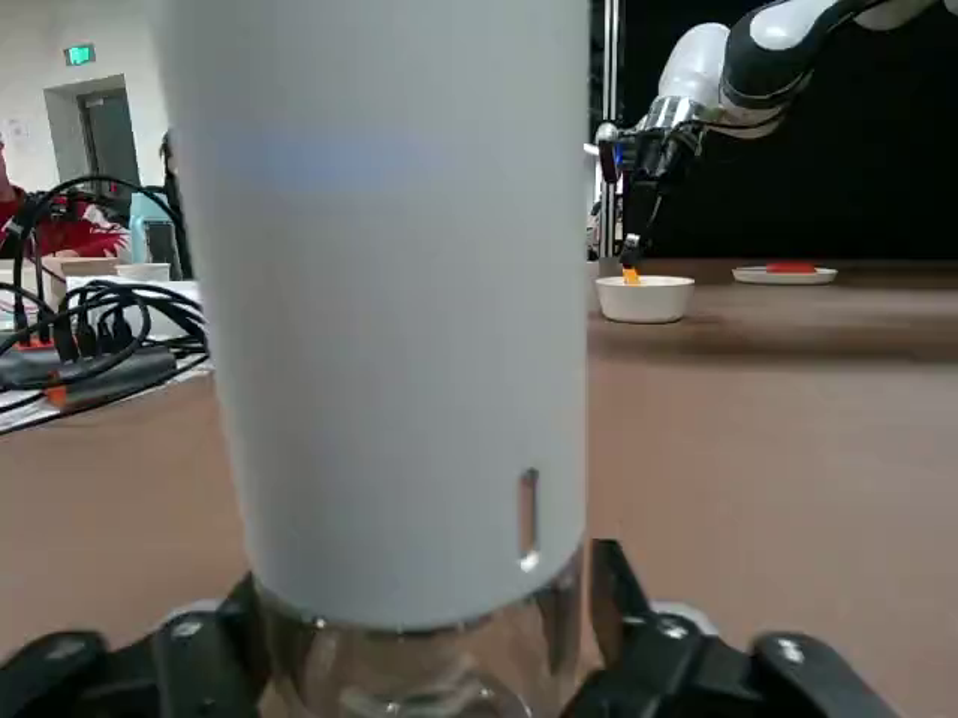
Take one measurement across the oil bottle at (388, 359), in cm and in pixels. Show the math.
Physical size ≈ 6.0 cm
Edge pixels: (214, 359), (584, 359)
Size in the image = 584 - 214 = 370 px
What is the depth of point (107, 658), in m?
0.102
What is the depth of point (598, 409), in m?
0.387
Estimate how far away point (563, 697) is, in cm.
12.2
